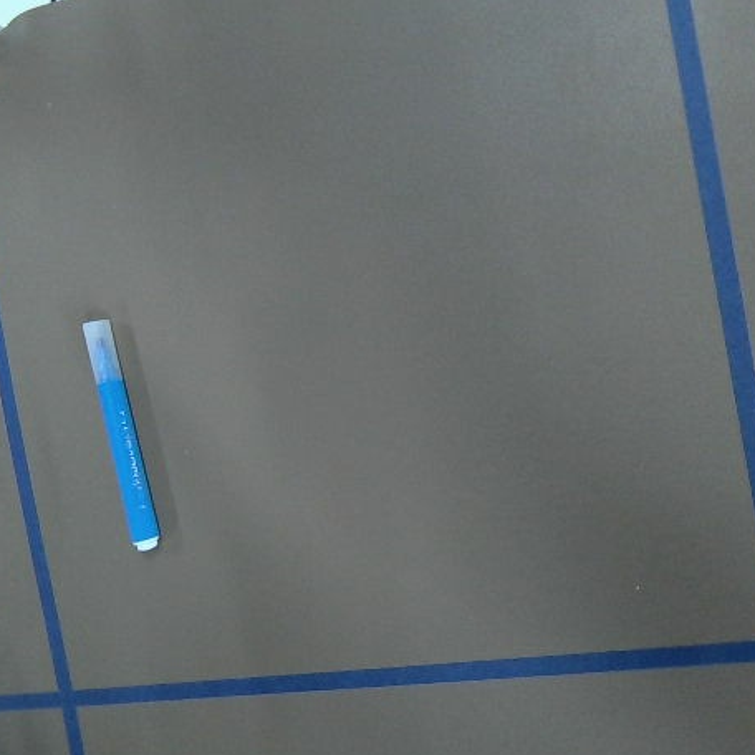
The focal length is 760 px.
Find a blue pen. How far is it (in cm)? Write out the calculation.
Pixel: (120, 423)
Edge pixels: (96, 321), (148, 549)
Span in pixels = sqrt((148 - 96)**2 + (549 - 321)**2) = 234 px
True span ~ 13.3 cm
Depth = focal length * true span / span in pixels = 760 * 13.3 / 234 = 43.2 cm
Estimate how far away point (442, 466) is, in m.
0.391
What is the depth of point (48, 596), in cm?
46.4
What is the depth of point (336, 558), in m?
0.410
